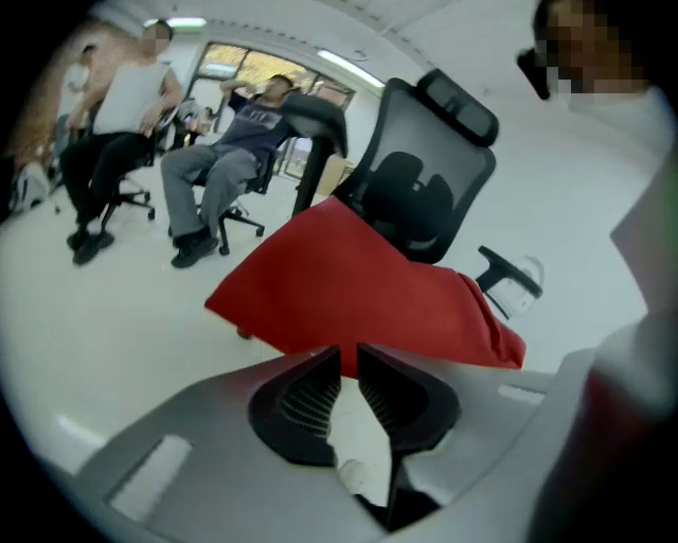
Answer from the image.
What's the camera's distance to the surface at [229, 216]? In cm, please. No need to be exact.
92 cm.
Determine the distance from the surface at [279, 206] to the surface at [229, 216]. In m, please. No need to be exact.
0.90 m.
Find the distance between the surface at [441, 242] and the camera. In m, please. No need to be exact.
0.54 m.
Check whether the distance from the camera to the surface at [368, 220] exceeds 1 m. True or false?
False.
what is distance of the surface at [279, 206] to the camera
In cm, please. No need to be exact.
173 cm.
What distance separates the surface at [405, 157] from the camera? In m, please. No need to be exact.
0.43 m.
